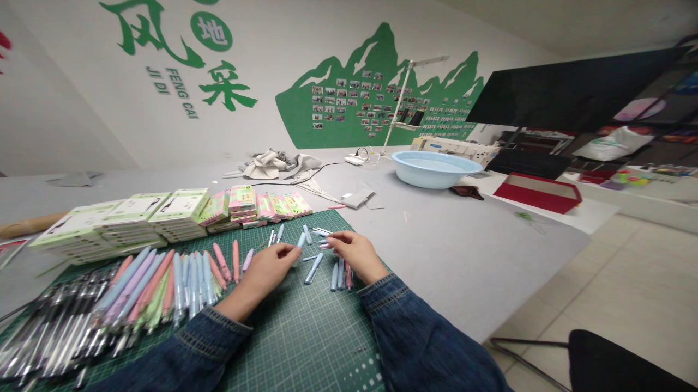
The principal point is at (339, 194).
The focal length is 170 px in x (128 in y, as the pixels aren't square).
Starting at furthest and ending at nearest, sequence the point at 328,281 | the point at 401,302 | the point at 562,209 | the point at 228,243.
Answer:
the point at 562,209 → the point at 228,243 → the point at 328,281 → the point at 401,302

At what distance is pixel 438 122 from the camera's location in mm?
4501

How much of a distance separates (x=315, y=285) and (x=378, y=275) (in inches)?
5.97

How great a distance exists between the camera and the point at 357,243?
1.048 ft

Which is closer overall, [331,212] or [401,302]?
[401,302]

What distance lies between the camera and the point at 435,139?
1.272m

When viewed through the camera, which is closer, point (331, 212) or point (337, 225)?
point (337, 225)

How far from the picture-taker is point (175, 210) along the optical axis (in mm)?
405

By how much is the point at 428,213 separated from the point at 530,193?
20.92 inches

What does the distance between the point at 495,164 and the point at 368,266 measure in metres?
2.671

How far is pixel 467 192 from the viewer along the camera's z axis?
0.764 meters

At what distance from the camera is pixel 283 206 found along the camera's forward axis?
559 millimetres

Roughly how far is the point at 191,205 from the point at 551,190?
5.034 feet

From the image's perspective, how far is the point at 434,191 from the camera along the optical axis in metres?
0.799

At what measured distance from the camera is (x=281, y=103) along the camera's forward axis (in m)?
2.585

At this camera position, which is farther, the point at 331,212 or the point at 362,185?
the point at 362,185

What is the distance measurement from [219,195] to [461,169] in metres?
1.034

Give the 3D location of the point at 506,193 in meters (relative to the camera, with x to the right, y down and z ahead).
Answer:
(0.769, -0.008, 0.778)

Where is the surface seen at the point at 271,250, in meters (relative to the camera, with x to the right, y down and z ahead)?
(-0.127, 0.135, 0.311)

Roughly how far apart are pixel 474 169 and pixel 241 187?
40.60 inches

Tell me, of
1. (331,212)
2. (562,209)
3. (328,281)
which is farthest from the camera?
(562,209)

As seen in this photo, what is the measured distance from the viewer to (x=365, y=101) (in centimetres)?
297.9

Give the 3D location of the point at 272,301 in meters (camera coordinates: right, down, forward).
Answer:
(-0.124, 0.256, 0.307)
